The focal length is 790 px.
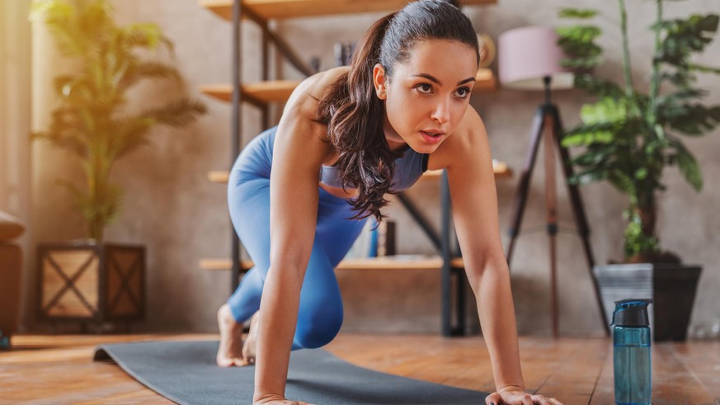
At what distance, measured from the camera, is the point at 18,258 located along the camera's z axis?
3.02 m

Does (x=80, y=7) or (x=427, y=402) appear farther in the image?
(x=80, y=7)

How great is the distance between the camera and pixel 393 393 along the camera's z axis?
1.74 m

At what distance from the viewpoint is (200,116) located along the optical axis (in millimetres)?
4387

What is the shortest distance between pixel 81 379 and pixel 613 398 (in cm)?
130

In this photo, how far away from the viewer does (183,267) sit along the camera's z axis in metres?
4.36

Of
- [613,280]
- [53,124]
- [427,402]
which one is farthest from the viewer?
[53,124]

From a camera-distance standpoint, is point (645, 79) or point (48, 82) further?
point (48, 82)

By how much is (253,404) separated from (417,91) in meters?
0.59

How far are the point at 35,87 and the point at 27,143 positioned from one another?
18.4 inches

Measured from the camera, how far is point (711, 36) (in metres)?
3.54

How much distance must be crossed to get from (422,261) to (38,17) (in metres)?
2.41

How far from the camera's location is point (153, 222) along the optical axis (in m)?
4.40

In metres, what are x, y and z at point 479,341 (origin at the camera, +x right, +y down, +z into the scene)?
(0.51, 0.59, 3.36)

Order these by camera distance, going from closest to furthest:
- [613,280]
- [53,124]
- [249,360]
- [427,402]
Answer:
[427,402]
[249,360]
[613,280]
[53,124]

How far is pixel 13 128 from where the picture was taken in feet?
13.7

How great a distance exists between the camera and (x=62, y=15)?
4137 millimetres

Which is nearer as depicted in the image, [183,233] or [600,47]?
[600,47]

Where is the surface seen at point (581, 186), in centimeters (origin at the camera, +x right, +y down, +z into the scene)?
(110, -8, 392)

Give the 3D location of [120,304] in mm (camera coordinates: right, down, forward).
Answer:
(-1219, 519, 4008)

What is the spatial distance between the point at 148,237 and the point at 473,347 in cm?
216

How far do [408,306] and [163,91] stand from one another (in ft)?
5.99

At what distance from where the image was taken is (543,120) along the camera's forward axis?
11.9 ft
